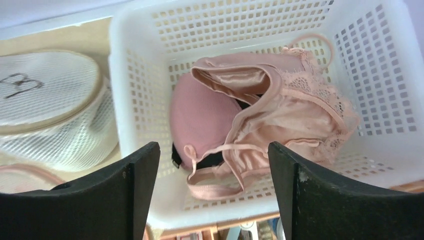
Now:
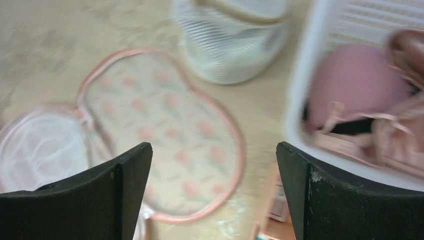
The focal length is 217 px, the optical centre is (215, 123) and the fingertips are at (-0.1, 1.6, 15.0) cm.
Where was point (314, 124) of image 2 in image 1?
[187, 165]
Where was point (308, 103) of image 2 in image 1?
[175, 148]
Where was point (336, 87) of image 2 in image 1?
[183, 130]
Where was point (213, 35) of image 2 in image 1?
[34, 144]
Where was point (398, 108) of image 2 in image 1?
[230, 136]
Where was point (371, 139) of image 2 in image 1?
[230, 165]
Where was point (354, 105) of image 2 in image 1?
[201, 143]
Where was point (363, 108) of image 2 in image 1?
[210, 142]
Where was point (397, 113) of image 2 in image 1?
[233, 139]
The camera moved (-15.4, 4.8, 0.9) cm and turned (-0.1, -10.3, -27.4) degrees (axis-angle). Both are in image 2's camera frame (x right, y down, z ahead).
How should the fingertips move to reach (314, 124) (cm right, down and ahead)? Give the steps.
In image 1: (187, 165)
Lens distortion: small
With the camera's turn undone = (187, 165) rotated by (0.1, 10.3, 27.4) degrees = (209, 156)
Parallax in x = 209 − 314 = -105 px
Pixels from centre = 209 − 215 = -6 px
Depth = (focal length × move right − pixels from centre × move ahead) / parallax = (217 × (-15.4) − (-6) × 0.9) / (-105) = (-3341.8 − (-5.4)) / (-105) = -3336.4 / (-105) = 31.8 cm
Right of the camera = (x − centre x) × depth / focal length = (314 − 215) × 31.8 / 217 = 14.5 cm
Down from the camera = (y − centre y) × depth / focal length = (124 − 123) × 31.8 / 217 = 0.1 cm
From the fingertips = (right, down, depth) − fingertips = (14.5, 0.1, 31.8) − (-0.1, 1.6, 15.0) = (14.6, -1.5, 16.8) cm
Between the fingers? no
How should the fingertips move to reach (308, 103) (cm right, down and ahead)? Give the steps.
In image 1: (175, 148)
Lens distortion: small
With the camera's turn undone = (175, 148) rotated by (0.1, 10.3, 27.4) degrees = (206, 135)
Parallax in x = 206 − 308 = -102 px
Pixels from centre = 206 − 215 = -9 px
Depth = (focal length × move right − pixels from centre × move ahead) / parallax = (217 × (-15.4) − (-9) × 0.9) / (-102) = (-3341.8 − (-8.1)) / (-102) = -3333.7 / (-102) = 32.7 cm
Right of the camera = (x − centre x) × depth / focal length = (308 − 215) × 32.7 / 217 = 14.0 cm
Down from the camera = (y − centre y) × depth / focal length = (103 − 123) × 32.7 / 217 = -3.0 cm
From the fingertips = (right, down, depth) − fingertips = (14.0, -3.0, 32.7) − (-0.1, 1.6, 15.0) = (14.1, -4.6, 17.7) cm
Between the fingers? no
